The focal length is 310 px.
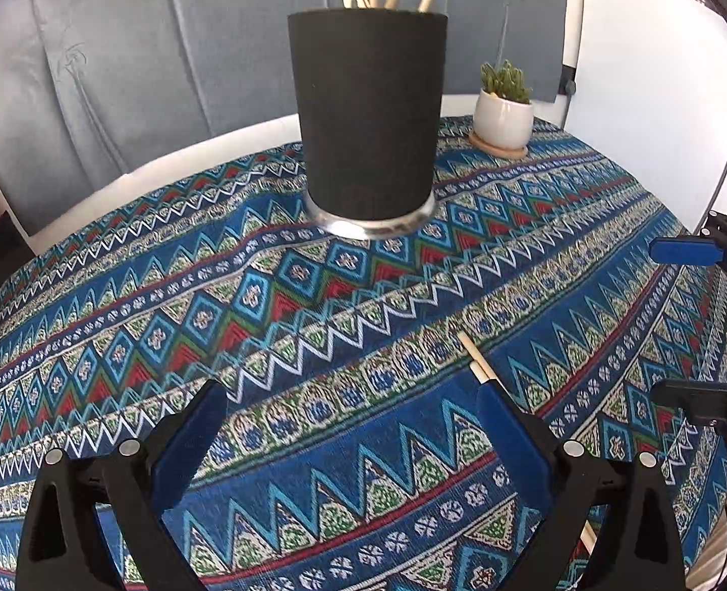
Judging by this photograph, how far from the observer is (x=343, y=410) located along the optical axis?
0.489ft

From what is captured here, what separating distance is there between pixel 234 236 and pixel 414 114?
0.17 meters

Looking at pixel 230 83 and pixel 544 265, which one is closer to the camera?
pixel 544 265

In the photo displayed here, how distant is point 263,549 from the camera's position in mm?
102

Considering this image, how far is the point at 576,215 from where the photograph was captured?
0.844ft

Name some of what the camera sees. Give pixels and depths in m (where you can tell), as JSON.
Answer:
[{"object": "black cylindrical holder", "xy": [369, 117], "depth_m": 0.168}, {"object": "white pot", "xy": [502, 108], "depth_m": 0.291}, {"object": "blue padded backrest", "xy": [124, 68]}]

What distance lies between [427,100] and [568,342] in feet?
0.60

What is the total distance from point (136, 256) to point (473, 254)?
0.29 metres

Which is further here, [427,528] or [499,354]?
[499,354]

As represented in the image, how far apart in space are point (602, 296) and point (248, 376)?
0.856 feet

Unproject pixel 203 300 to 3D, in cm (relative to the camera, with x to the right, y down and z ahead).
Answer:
(-11.1, 0.3, 19.5)

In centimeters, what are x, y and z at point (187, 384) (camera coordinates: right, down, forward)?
(-10.2, 5.2, 15.4)

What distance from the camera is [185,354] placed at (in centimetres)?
16.8

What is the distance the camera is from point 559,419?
0.14 metres

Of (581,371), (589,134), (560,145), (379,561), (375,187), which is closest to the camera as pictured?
(379,561)

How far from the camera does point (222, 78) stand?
0.32 meters

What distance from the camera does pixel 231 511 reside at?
0.11 metres

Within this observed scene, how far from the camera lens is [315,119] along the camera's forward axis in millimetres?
179
